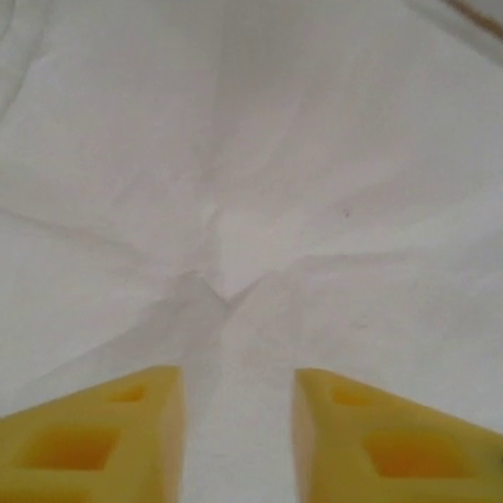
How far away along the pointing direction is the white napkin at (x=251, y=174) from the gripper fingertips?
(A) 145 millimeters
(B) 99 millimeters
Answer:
B
